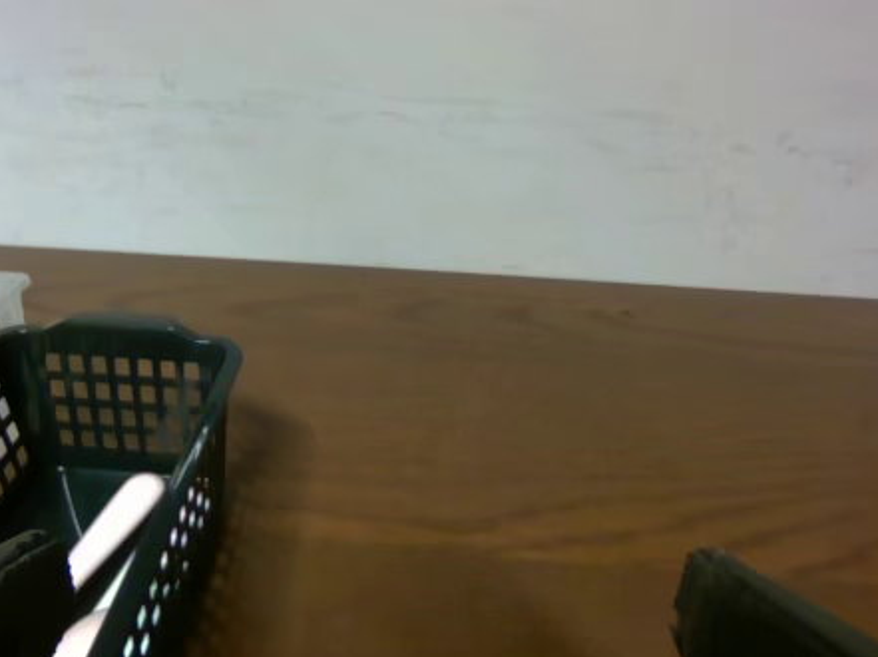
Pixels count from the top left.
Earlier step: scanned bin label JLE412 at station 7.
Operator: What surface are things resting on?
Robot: They are on a brown wood-grain surface.
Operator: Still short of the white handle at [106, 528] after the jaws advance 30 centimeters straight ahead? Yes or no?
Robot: no
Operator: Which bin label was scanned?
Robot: The scanned bin label was JLE412.
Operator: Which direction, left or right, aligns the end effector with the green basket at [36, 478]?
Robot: Left.
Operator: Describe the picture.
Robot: A dark green plastic basket holding pale objects sits at the left of a mostly empty brown wooden surface, with a whitish wall behind and dark gripper parts at the lower edges.
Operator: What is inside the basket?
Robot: Pale, rounded-ended objects are in the basket.
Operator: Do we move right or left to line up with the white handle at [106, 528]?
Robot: Left.
